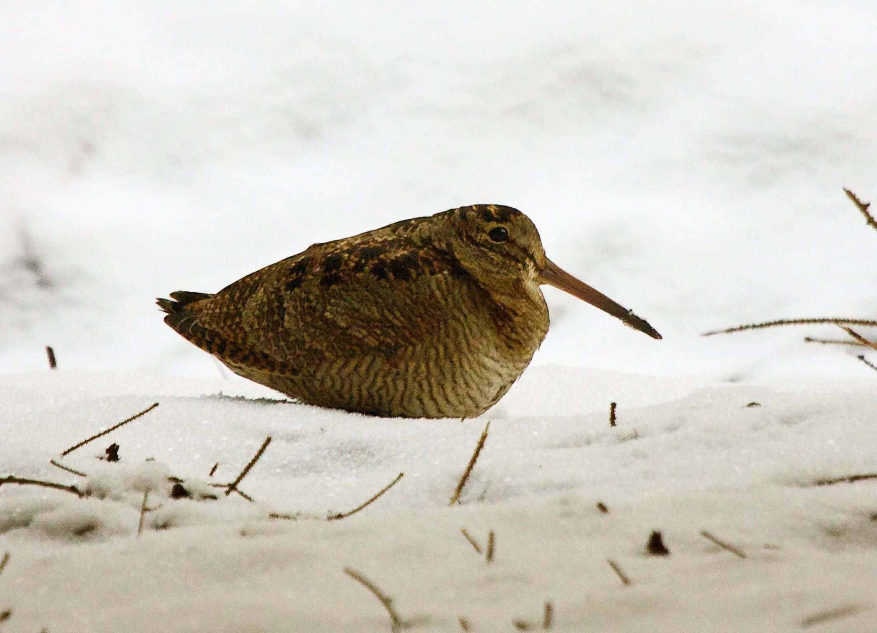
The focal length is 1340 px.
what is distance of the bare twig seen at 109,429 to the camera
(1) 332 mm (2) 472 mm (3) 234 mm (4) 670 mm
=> (4)
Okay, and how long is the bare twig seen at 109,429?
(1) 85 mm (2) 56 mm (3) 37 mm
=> (2)
